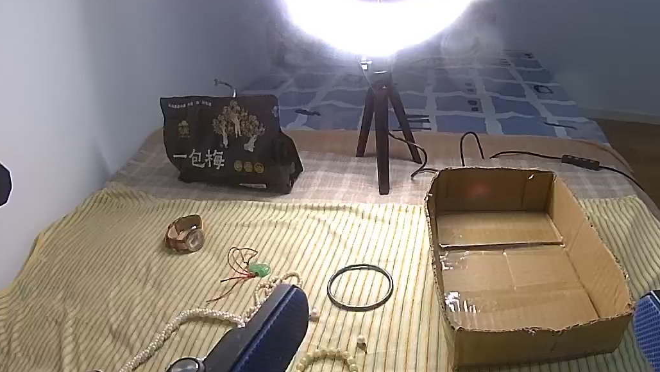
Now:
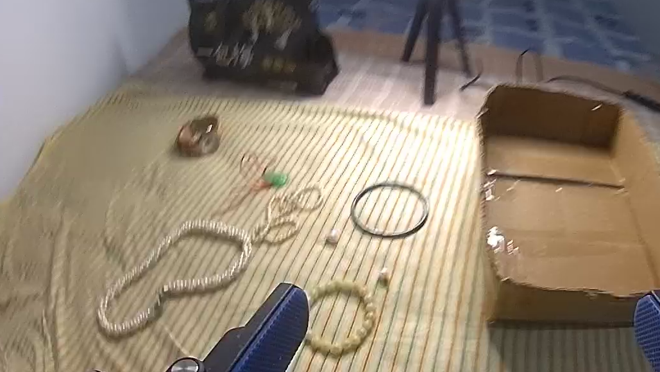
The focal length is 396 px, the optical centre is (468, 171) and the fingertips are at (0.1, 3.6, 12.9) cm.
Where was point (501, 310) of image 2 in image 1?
[460, 356]
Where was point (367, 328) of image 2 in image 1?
out of view
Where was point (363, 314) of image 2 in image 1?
out of view
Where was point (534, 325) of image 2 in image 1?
[493, 367]
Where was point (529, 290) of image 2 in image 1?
[479, 334]
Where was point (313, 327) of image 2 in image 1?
out of view
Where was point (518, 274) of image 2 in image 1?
[473, 326]
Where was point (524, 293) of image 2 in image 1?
[475, 338]
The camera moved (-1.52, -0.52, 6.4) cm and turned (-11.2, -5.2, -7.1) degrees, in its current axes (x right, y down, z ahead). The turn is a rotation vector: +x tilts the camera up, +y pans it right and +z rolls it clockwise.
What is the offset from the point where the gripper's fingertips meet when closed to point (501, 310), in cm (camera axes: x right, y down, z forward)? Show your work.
Same point in image 1: (460, 356)
Lens distortion: too large to triangulate
Estimated depth ≈ 25.8 cm
Right of the camera ≈ 2.3 cm
Down from the camera ≈ 9.5 cm
From the fingertips = (right, down, depth) - fingertips = (2.3, 9.5, 25.8) - (0.1, 3.6, 12.9) = (2.2, 5.9, 12.9) cm
Between the fingers? no
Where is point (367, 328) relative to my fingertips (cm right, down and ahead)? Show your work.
Same point in image 1: out of view, so can't triangulate
Estimated depth ≈ 26.4 cm
Right of the camera ≈ -7.3 cm
Down from the camera ≈ 11.4 cm
From the fingertips = (right, down, depth) - fingertips = (-7.3, 11.4, 26.4) - (0.1, 3.6, 12.9) = (-7.4, 7.8, 13.5) cm
Between the fingers? no
